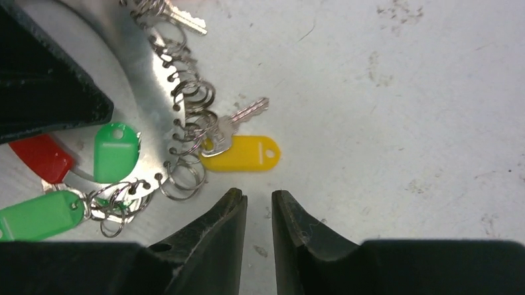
If the image were flipped so that left becomes right, which side of the yellow-tagged key near <252, 155> would the green-tagged key near <34, 220> be on, left or right?
Answer:
right
Which way should the red segment slide to get farther from the centre of the photo, left or right?
Answer:
left
If this shot were printed on clear film and looked at from the back, would the green-tagged key near <34, 220> appear on the left or right of the green key near <115, 148>?
Answer:
right
Sweeping the gripper from the image's right edge toward its left edge, which object does it meet first, the yellow-tagged key near <252, 155> or the red segment?
Answer:
the yellow-tagged key
To extend this photo's scene beyond the gripper, continuing away from the green key near <115, 148>, should I add canvas on the left or right edge?
Answer:
right
